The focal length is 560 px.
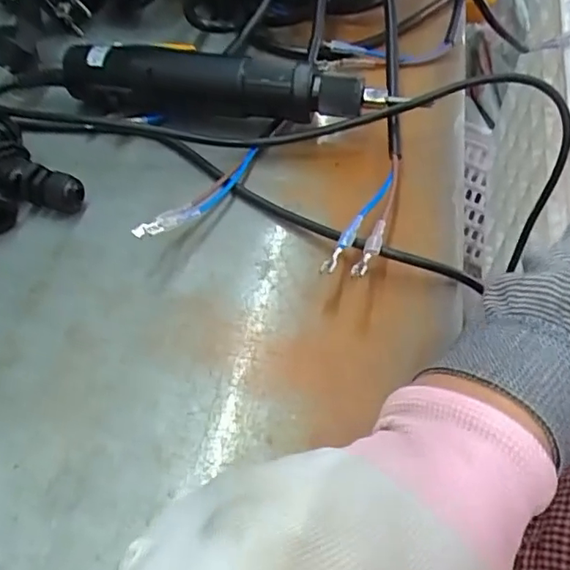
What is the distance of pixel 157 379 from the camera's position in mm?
275

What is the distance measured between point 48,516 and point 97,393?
58 mm

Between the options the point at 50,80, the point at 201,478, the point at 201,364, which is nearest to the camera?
the point at 201,478

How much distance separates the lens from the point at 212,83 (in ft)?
1.266

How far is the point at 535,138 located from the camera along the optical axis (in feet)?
2.279

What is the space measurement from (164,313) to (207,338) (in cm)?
2.9

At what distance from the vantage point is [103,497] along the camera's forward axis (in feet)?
0.790

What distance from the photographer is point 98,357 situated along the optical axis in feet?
0.934

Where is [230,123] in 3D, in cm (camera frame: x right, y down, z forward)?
(-3.9, -11.7, 40.7)

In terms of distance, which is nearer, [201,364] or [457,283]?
[201,364]

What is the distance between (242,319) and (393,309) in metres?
0.082

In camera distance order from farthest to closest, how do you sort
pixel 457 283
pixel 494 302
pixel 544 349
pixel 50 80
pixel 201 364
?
pixel 50 80 → pixel 457 283 → pixel 201 364 → pixel 494 302 → pixel 544 349

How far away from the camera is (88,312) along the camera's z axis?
0.986ft

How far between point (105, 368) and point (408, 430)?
0.537 feet

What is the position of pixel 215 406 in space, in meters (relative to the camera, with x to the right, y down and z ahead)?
(-0.033, 0.058, 0.267)

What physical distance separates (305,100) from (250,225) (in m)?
0.099

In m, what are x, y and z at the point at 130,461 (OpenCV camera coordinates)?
(-0.069, 0.079, 0.250)

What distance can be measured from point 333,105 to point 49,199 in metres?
0.191

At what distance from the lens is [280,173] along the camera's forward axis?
1.258 ft

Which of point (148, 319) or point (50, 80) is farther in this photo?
point (50, 80)

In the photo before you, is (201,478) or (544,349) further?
(201,478)

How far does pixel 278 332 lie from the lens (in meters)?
0.293

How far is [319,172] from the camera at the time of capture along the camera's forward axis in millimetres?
383
